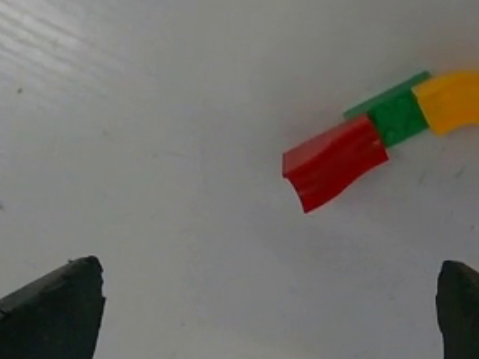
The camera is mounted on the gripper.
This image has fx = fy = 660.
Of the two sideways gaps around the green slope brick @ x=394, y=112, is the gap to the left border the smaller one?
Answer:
No
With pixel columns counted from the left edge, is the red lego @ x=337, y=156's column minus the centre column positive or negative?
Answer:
Positive
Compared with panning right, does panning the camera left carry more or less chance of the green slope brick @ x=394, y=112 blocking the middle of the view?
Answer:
Less
